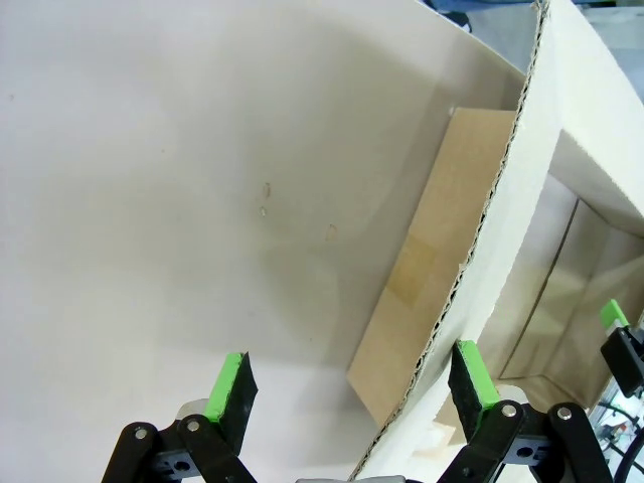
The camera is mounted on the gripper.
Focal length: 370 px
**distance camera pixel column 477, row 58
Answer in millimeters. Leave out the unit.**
257

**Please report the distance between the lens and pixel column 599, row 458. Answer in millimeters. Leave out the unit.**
63

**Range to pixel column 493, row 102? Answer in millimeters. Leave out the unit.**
275

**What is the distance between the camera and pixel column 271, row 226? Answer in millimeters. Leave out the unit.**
247

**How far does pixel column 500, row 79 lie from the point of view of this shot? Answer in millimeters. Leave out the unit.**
271

